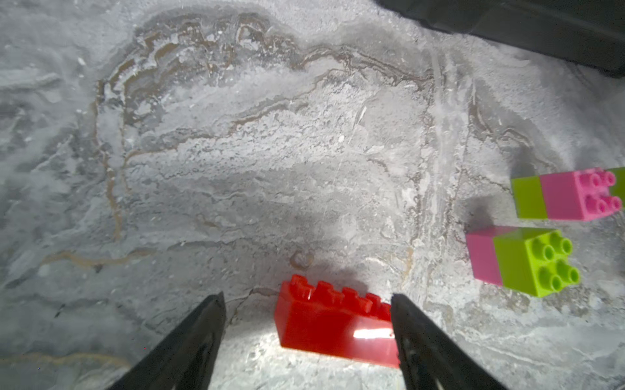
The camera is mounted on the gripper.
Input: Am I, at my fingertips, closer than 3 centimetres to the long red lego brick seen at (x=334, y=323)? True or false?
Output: true
